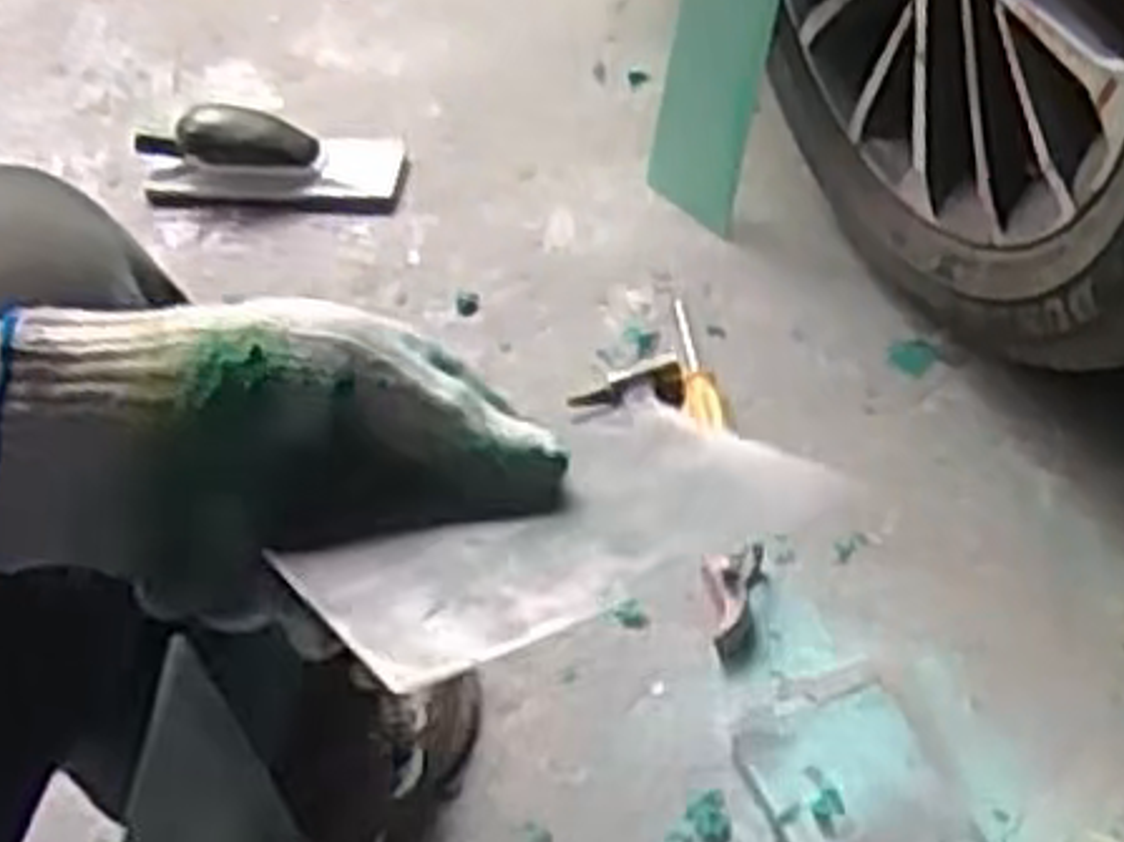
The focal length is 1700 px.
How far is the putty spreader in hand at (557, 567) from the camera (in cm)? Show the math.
Edges: (348, 649), (799, 455)
Physical span ≈ 12.3 cm
Span in the image = √((799 − 348)² + (649 − 455)²) = 491 px
Depth = focal length × physical span / span in the image = 1700 × 12.3 / 491 = 42.6 cm
